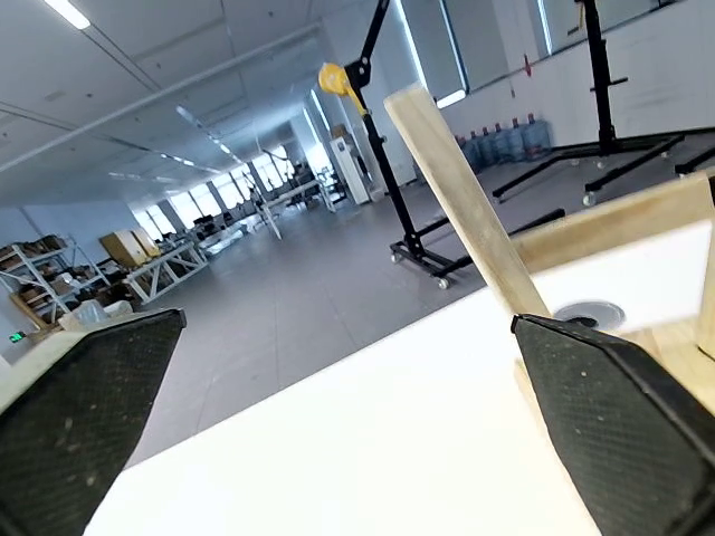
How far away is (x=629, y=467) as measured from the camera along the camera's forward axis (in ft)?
0.18

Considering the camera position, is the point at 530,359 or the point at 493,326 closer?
the point at 530,359

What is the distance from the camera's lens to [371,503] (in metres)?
0.25

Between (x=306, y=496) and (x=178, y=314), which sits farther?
(x=306, y=496)

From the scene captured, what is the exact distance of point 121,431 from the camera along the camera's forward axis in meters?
0.07

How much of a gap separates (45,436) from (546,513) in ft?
0.80

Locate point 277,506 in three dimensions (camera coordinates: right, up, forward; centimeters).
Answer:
(-6.6, -17.7, 28.1)

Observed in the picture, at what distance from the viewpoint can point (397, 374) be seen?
1.196 ft

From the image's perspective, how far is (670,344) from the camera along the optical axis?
0.26 metres

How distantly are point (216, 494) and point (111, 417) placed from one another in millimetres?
313

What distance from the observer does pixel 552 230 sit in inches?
8.22

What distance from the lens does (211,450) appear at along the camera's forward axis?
14.90 inches

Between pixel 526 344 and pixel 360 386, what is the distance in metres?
0.30

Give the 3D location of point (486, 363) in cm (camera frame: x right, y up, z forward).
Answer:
(12.5, -6.8, 32.7)

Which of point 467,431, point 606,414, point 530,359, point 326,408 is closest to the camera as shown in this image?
point 606,414

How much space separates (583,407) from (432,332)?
341 millimetres

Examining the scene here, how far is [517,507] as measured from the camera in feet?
0.69

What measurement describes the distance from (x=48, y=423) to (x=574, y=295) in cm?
41.6

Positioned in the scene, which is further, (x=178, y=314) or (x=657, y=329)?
(x=657, y=329)

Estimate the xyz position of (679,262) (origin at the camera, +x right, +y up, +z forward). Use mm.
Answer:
(323, 30, 339)

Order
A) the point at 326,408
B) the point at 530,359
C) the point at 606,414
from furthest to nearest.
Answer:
the point at 326,408
the point at 530,359
the point at 606,414

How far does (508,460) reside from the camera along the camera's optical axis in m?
0.24
